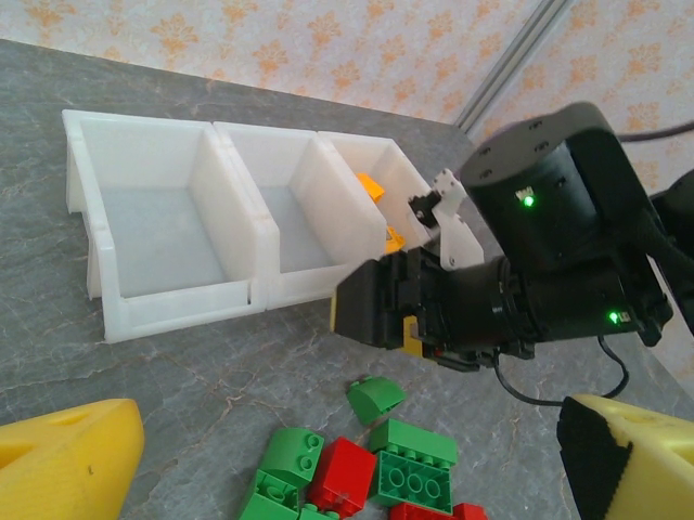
**Question:** Would the gripper be moving away from the green lego seen at (290, 459) if it traveled left? Return a boolean.
**Answer:** False

**Question:** Would advancing the gripper 9 cm along its pointing direction leave the fingertips short of the point level with the green lego seen at (290, 459)? Return a boolean.
**Answer:** True

**Question:** Given the fingertips' 9 cm straight-line range, does the red lego seen at (341, 484) lie out of range? Return a boolean.
**Answer:** True

**Question:** Which vertical direction, in this photo, should the gripper move to close the distance between itself and the green lego seen at (290, 459)?
**Answer:** Down

